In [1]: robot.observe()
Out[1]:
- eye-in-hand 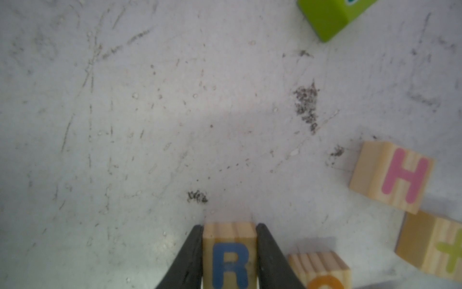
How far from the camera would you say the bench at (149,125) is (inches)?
3.8

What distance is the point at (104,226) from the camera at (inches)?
3.8

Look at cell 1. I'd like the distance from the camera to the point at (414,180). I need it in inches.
3.4

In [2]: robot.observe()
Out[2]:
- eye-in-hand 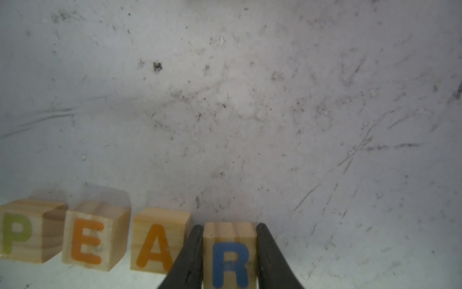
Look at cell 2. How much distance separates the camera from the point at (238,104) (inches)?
4.0

